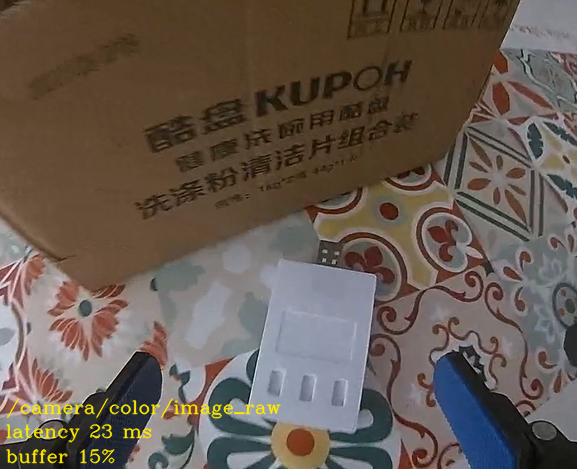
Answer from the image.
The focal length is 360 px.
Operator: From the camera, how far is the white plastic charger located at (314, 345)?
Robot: I'd estimate 6.0 inches.
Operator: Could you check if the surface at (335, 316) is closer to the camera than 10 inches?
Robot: yes
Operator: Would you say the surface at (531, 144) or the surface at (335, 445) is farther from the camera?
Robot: It's the surface at (531, 144).
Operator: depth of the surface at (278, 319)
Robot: 6.3 inches.
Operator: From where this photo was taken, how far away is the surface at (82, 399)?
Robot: Approximately 6.1 inches.
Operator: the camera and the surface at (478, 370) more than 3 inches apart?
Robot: yes
